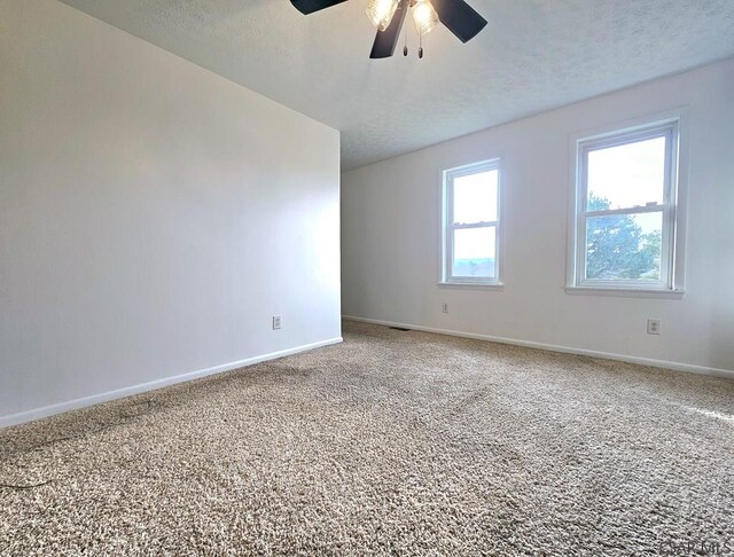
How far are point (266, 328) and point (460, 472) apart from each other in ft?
6.65

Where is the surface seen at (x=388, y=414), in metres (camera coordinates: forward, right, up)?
(1.75, 0.12, -0.75)

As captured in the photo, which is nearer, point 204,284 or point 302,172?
point 204,284

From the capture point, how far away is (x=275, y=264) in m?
2.87

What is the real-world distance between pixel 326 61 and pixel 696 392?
3.35 m

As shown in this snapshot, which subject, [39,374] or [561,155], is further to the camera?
[561,155]

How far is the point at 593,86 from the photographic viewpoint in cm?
259

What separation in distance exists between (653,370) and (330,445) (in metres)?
2.63

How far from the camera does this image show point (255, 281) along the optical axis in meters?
2.71

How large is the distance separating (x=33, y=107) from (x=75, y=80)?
0.27m

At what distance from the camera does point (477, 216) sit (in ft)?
12.0

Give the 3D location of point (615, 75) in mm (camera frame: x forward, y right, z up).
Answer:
(2428, 1904, 1561)

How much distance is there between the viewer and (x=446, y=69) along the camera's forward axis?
2367 millimetres

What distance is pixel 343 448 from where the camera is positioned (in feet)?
4.65

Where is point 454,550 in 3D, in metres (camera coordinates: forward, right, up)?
(0.90, 0.25, -0.78)

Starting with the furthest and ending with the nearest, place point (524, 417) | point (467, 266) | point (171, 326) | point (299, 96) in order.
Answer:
1. point (467, 266)
2. point (299, 96)
3. point (171, 326)
4. point (524, 417)

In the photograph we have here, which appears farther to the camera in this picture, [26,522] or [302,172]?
[302,172]

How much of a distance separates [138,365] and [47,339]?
1.56 feet

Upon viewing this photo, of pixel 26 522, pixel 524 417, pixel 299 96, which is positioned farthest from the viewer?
pixel 299 96

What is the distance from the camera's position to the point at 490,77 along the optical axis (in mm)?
2463

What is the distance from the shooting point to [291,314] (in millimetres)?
3021

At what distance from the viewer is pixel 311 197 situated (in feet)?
10.5

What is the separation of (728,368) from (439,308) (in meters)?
2.40
